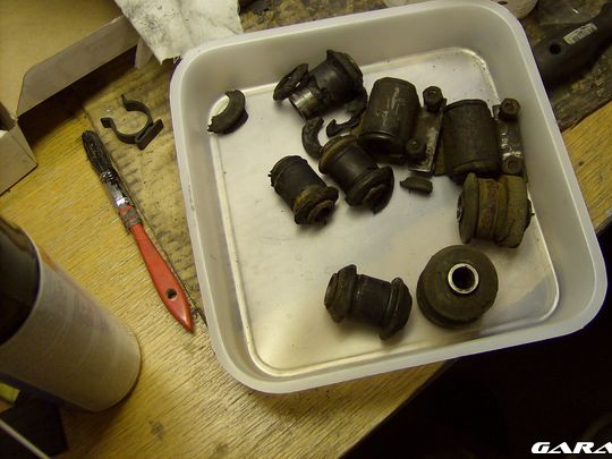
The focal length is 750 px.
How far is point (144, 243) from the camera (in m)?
0.586
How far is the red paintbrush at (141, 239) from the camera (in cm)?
59.2
